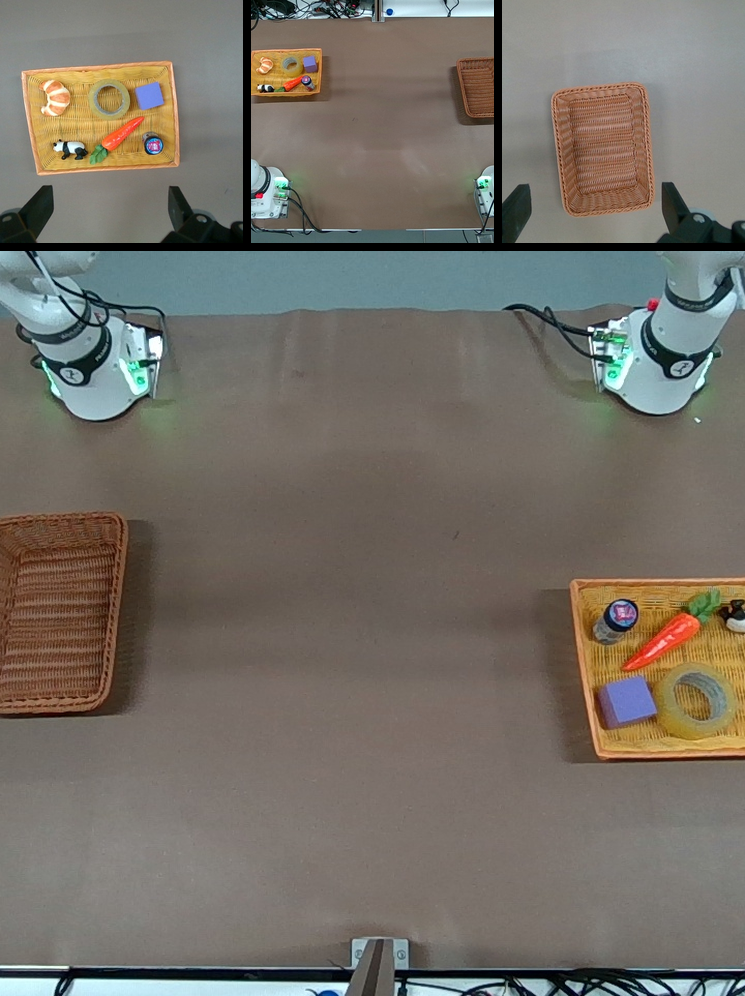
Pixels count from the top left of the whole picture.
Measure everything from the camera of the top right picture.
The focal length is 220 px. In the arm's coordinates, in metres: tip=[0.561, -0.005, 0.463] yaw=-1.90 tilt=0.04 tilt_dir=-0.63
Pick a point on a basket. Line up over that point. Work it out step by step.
Basket: pixel (559, 163)
Where the gripper would land: (603, 115)
Offset right in the picture ≈ -0.118 m
Offset up in the picture ≈ -0.119 m
Picture right, in the arm's axes = (cos(yaw), sin(yaw)) = (cos(-1.90), sin(-1.90)) = (-0.323, -0.946)
Picture up, in the arm's axes = (-sin(yaw), cos(yaw)) = (0.946, -0.323)
Move = offset right * picture right + offset up * picture up = -0.118 * (-0.323, -0.946) + (-0.119) * (0.946, -0.323) = (-0.074, 0.150) m
New position = tip + move = (0.561, -0.005) + (-0.074, 0.150) = (0.487, 0.145) m
Length of the move = sqrt((-0.074)^2 + 0.150^2) = 0.167 m
Lined up before moving (within 0.02 m)? 0.167 >= 0.02, so no
